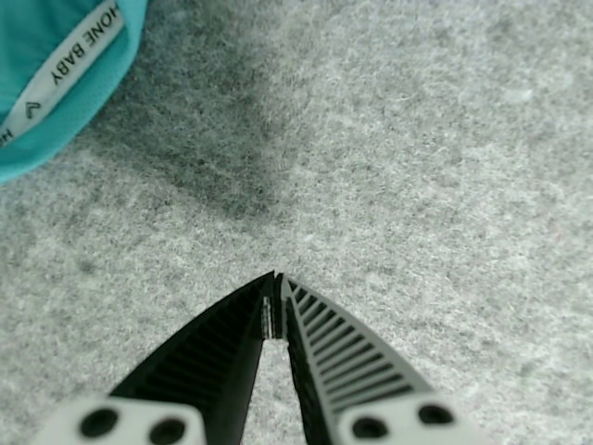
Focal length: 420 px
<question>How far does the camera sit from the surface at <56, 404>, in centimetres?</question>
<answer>Around 15.8 centimetres.</answer>
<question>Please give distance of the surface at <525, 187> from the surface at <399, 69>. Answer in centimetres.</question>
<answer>Straight line: 5.6 centimetres.</answer>
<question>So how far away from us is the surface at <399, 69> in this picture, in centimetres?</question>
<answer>It's roughly 12.2 centimetres from the lens.</answer>
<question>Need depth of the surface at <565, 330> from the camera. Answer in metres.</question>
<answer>0.152 metres, roughly.</answer>
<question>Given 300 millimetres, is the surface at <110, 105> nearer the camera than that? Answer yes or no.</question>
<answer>yes</answer>
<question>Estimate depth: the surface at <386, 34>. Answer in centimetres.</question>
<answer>It's 11.9 centimetres away.</answer>
